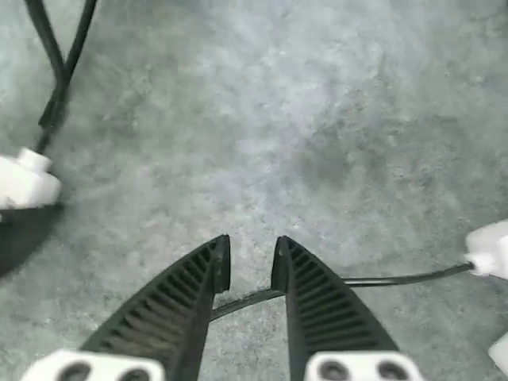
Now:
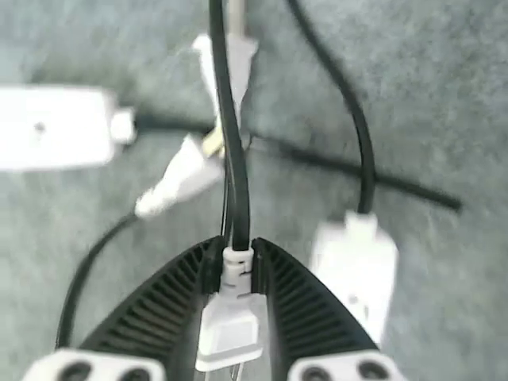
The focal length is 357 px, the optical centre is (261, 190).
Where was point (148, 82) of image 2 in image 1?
out of view
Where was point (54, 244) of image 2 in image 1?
out of view
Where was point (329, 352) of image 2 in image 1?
on the gripper
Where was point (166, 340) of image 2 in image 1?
on the gripper
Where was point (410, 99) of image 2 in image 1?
out of view
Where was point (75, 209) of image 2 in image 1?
out of view
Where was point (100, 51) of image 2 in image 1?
out of view
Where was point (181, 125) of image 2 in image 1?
out of view
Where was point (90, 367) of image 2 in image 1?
on the gripper
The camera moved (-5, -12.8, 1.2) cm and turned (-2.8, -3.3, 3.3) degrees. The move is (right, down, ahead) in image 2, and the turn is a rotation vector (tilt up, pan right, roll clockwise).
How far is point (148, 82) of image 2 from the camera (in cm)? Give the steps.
Match in image 1: out of view, so can't triangulate
Estimated depth ≈ 14.9 cm
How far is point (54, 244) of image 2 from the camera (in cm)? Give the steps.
Match in image 1: out of view, so can't triangulate
Estimated depth ≈ 16.4 cm
